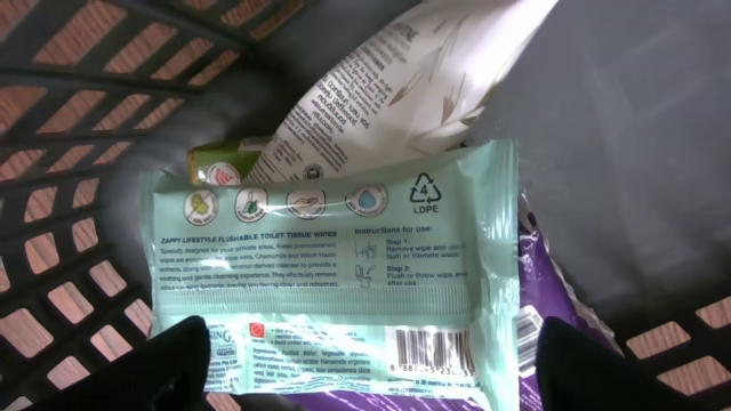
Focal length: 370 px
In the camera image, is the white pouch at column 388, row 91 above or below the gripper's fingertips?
Above
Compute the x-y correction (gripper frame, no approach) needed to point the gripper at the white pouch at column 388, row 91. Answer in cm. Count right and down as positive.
0.8, -5.2
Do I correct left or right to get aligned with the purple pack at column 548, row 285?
right
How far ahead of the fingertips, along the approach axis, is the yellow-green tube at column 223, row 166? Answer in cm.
8.9
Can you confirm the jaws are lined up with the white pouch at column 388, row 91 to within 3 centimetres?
No
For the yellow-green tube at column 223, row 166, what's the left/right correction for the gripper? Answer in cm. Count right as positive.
-6.5
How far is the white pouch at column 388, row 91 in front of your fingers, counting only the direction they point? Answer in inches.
2.3
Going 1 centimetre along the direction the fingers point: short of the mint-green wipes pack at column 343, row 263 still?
Yes
